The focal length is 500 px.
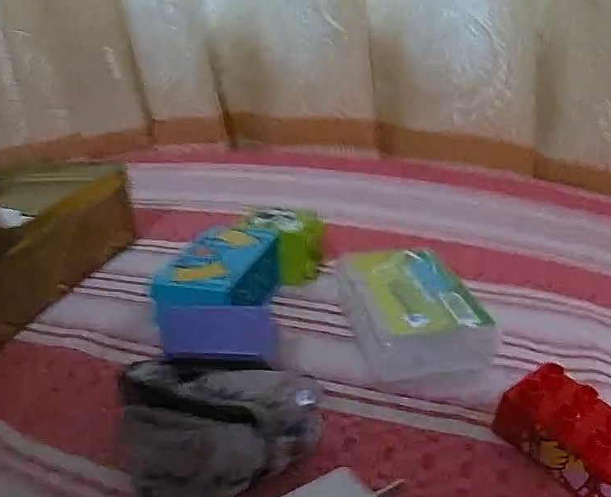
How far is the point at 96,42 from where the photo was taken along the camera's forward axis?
0.501 m

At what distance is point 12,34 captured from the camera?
0.504m

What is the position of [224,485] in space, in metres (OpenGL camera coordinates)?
(-0.025, -0.070, -0.136)

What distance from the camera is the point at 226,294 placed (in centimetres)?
20.7

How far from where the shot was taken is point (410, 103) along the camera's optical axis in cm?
47.7

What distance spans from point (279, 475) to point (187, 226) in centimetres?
23.2

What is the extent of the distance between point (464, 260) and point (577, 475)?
0.171 meters

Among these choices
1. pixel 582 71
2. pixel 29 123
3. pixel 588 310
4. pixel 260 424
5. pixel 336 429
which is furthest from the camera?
pixel 29 123

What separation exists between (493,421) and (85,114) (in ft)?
1.826

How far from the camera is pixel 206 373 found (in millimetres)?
159

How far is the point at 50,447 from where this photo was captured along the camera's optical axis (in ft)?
0.545

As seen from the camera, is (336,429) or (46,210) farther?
(46,210)

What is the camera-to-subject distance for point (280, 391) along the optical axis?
0.151 metres

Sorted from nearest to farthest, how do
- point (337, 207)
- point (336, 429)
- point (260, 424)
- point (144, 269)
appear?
point (260, 424)
point (336, 429)
point (144, 269)
point (337, 207)

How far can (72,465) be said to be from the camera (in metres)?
0.158

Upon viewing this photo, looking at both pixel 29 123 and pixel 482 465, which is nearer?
pixel 482 465

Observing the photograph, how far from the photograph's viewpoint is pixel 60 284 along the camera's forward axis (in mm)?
269

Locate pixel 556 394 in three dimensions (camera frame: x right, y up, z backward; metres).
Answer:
(0.092, -0.049, -0.161)

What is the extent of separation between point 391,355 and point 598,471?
8.8 centimetres

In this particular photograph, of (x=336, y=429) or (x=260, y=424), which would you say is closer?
(x=260, y=424)

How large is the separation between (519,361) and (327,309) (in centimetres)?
9.6

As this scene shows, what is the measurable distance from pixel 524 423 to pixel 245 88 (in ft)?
1.476

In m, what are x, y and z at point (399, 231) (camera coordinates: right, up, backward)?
(0.062, 0.012, -0.332)
